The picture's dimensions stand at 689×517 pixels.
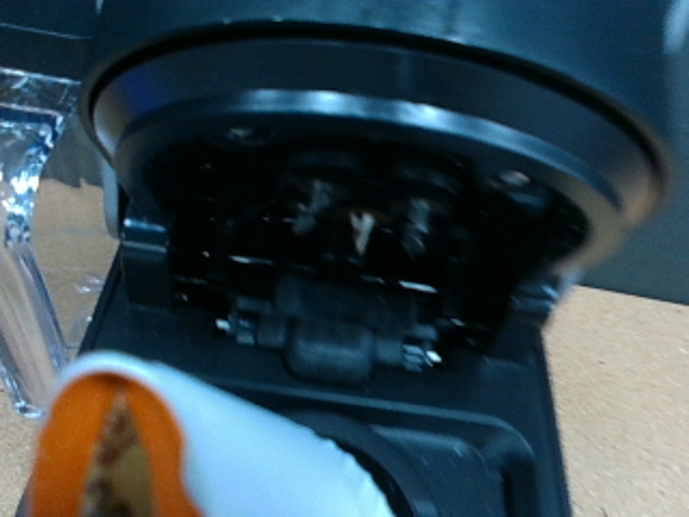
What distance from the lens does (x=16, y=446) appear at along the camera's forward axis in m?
0.401

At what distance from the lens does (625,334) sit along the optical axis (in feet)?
1.771

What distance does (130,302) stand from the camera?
16.8cm

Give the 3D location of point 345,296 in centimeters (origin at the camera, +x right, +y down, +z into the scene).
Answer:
(-0.2, 0.8, 14.4)

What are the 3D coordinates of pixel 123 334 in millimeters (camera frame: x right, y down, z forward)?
(-57, 19, 162)

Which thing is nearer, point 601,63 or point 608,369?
point 601,63

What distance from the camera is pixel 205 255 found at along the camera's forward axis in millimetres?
181

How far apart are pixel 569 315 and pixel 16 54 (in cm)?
46.0

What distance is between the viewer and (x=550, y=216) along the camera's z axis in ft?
0.415

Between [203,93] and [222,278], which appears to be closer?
[203,93]

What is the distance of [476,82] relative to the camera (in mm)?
85

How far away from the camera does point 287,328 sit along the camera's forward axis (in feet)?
0.545

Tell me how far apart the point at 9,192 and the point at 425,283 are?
0.120 metres

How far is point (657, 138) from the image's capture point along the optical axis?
0.098 meters

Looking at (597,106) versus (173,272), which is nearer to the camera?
(597,106)

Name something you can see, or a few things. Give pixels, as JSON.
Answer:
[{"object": "clear water tank", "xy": [33, 216]}]

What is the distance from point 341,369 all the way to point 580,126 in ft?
0.298
